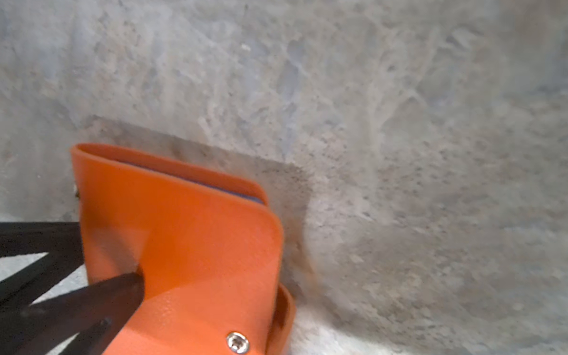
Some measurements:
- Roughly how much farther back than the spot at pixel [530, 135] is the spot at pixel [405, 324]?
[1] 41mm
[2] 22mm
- 2
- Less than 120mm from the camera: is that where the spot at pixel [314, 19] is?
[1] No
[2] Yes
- 2
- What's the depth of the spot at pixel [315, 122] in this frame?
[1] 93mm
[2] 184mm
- 1
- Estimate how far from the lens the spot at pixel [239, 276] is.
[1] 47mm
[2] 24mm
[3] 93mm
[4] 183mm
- 3
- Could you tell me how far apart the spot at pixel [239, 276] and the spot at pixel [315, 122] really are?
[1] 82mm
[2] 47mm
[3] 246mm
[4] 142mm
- 2
